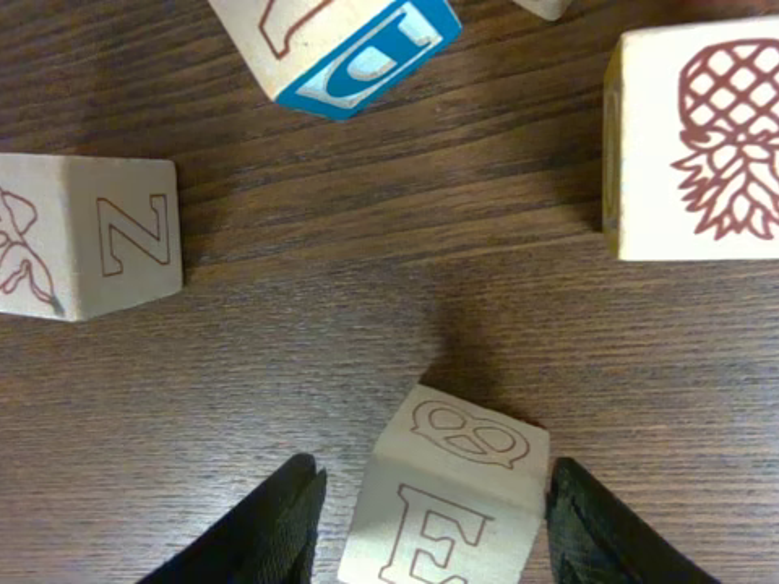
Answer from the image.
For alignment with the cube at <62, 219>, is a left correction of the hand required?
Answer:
Yes
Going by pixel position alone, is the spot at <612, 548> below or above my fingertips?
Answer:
Below
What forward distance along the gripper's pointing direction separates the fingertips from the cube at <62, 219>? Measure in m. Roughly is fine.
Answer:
0.02
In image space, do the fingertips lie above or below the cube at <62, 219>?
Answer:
Below
